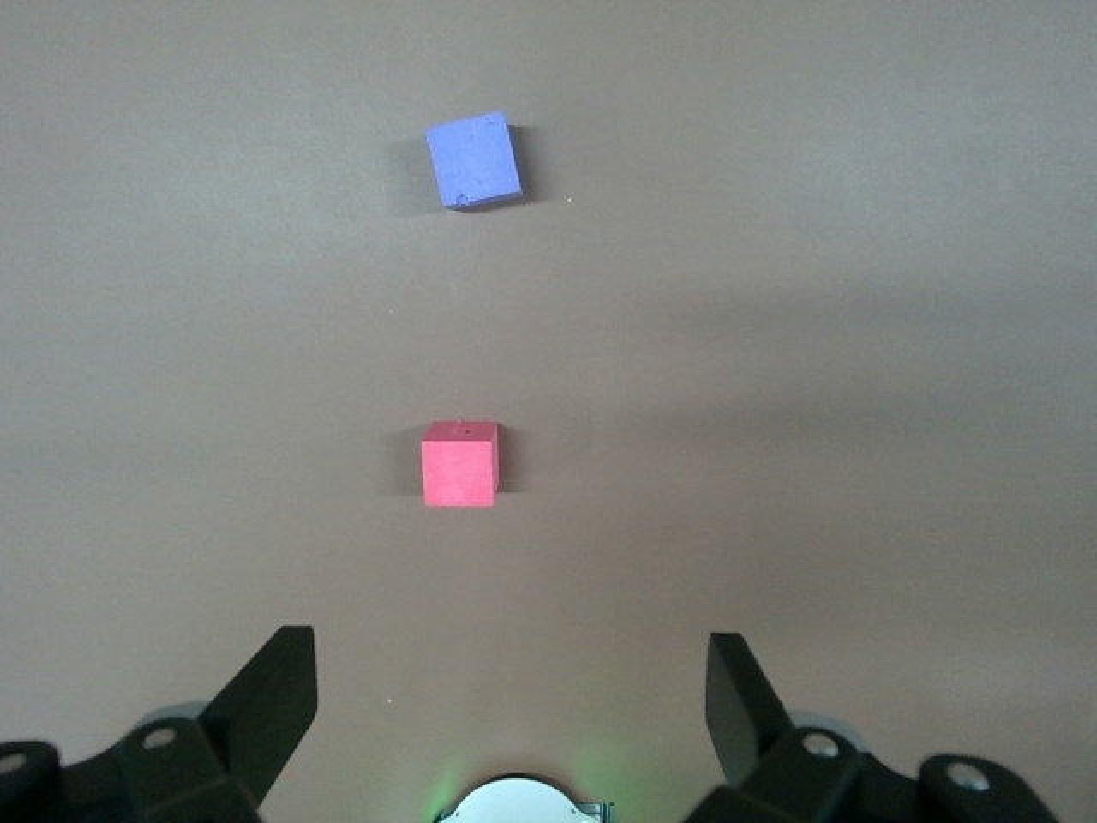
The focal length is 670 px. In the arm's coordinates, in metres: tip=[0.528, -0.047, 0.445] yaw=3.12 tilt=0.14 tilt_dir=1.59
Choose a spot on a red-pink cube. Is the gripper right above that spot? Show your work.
Red-pink cube: pixel (458, 465)
Spot straight below the gripper: (539, 377)
Gap right in the picture ≈ -0.069 m
Gap up in the picture ≈ -0.065 m
Picture right, in the arm's axes = (cos(yaw), sin(yaw)) = (cos(3.12), sin(3.12)) = (-1.000, 0.022)
Picture up, in the arm's axes = (-sin(yaw), cos(yaw)) = (-0.022, -1.000)
Move = gap right × picture right + gap up × picture up = -0.069 × (-1.000, 0.022) + (-0.065) × (-0.022, -1.000) = (0.070, 0.063) m
Target = tip + move = (0.528, -0.047) + (0.070, 0.063) = (0.598, 0.016) m
Distance to move = √(0.070² + 0.063²) = 0.094 m
Lined up (within 0.02 m)? 0.094 ≥ 0.02, so no
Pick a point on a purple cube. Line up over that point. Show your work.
Purple cube: pixel (472, 160)
Spot straight below the gripper: (539, 377)
Gap right in the picture ≈ -0.046 m
Gap up in the picture ≈ 0.177 m
Picture right, in the arm's axes = (cos(yaw), sin(yaw)) = (cos(3.12), sin(3.12)) = (-1.000, 0.022)
Picture up, in the arm's axes = (-sin(yaw), cos(yaw)) = (-0.022, -1.000)
Move = gap right × picture right + gap up × picture up = -0.046 × (-1.000, 0.022) + 0.177 × (-0.022, -1.000) = (0.042, -0.178) m
Target = tip + move = (0.528, -0.047) + (0.042, -0.178) = (0.570, -0.225) m
Distance to move = √(0.042² + (-0.178)²) = 0.183 m
Lined up to begin with (within 0.02 m)? 0.183 ≥ 0.02, so no
